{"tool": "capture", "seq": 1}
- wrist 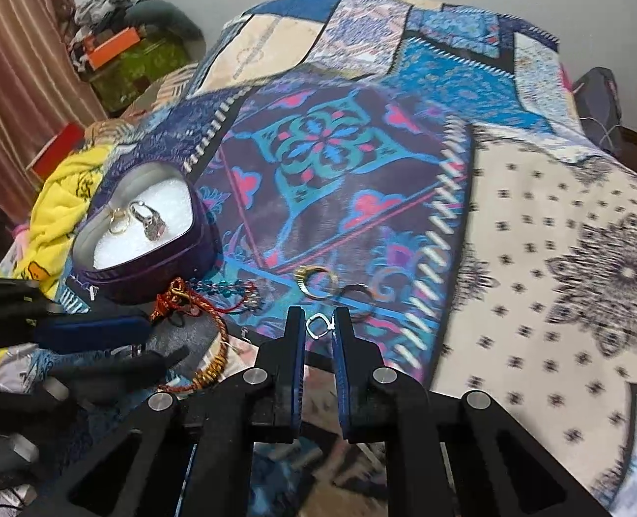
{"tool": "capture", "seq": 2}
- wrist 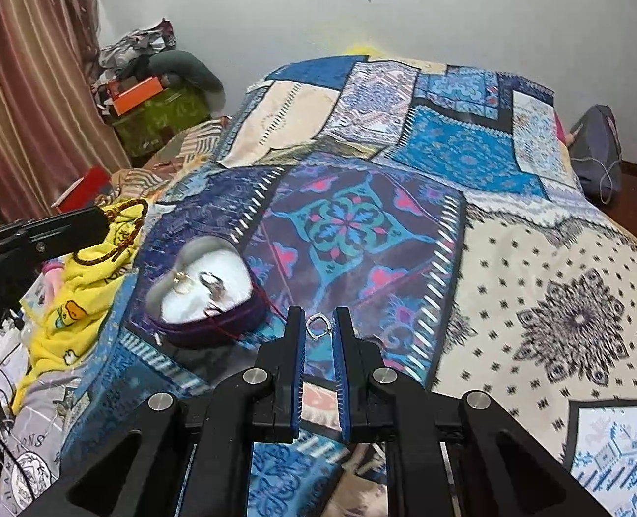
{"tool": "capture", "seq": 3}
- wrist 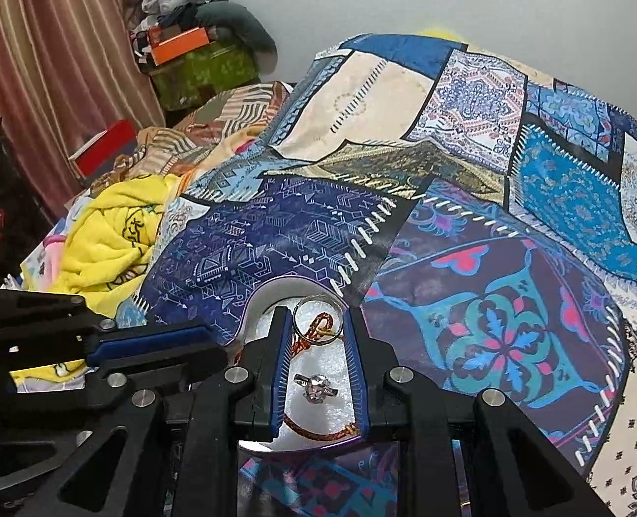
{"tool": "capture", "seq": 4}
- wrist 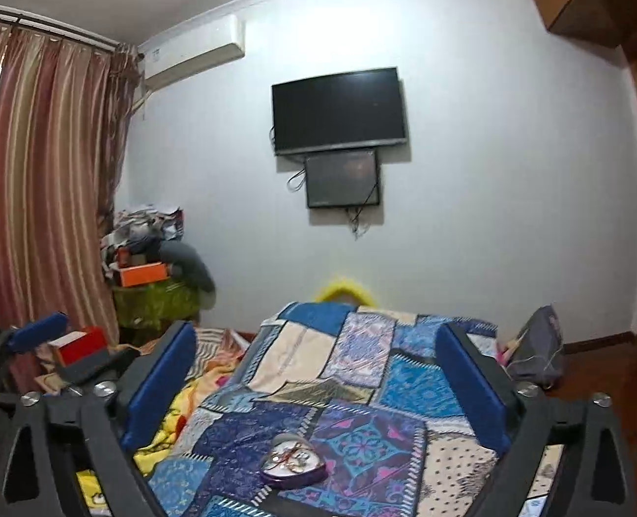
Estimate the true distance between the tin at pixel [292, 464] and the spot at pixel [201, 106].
about 210.4 centimetres
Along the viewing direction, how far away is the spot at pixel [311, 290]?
about 179.5 centimetres
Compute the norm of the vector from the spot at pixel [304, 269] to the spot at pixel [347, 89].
about 105.9 centimetres
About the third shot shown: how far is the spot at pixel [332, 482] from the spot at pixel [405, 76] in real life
about 58.1 centimetres
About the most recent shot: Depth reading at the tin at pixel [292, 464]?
about 38.7 centimetres
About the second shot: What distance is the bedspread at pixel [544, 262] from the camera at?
about 20.8 centimetres
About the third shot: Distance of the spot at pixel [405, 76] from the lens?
about 46.5 centimetres
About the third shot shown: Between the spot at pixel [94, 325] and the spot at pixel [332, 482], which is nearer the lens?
the spot at pixel [94, 325]
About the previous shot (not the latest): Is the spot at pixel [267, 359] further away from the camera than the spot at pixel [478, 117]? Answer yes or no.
no
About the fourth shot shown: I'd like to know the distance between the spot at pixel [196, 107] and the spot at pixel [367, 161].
about 127.5 centimetres
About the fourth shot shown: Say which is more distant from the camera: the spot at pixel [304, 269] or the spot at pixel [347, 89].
the spot at pixel [304, 269]
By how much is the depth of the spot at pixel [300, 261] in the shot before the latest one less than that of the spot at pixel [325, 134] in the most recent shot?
132.9 centimetres
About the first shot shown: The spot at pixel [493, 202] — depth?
about 16.4 centimetres
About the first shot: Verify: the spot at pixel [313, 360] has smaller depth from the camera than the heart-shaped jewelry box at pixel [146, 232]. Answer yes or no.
yes
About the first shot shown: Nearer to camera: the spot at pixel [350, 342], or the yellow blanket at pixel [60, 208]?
the spot at pixel [350, 342]
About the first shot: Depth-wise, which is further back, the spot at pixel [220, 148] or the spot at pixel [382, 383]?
the spot at pixel [220, 148]
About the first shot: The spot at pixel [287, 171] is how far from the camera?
about 20.4 centimetres
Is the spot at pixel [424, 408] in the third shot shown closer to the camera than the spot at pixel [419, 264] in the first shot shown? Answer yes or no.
yes
